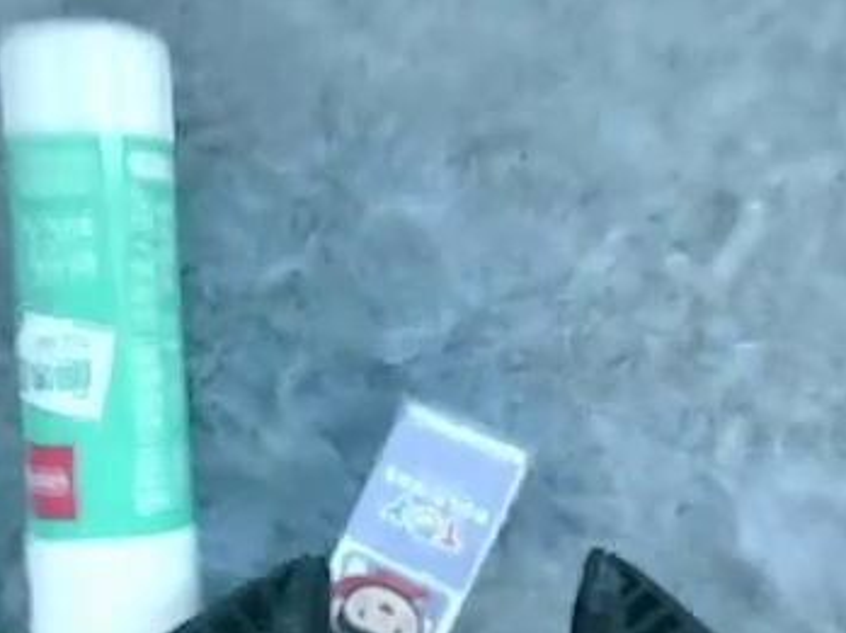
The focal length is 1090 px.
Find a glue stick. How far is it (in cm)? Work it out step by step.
Location: (83, 81)
Endpoints: (21, 370), (180, 361)
Size in the image = sqrt((180 - 21)**2 + (370 - 361)**2) = 159 px
Real size ~ 1.8 cm
Distance = focal length * real size / size in the image = 1090 * 1.8 / 159 = 12.3 cm
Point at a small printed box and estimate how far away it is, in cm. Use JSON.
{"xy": [435, 503], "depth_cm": 12.4}
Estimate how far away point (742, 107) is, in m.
0.13
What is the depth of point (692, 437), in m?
0.13
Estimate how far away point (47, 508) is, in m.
0.13
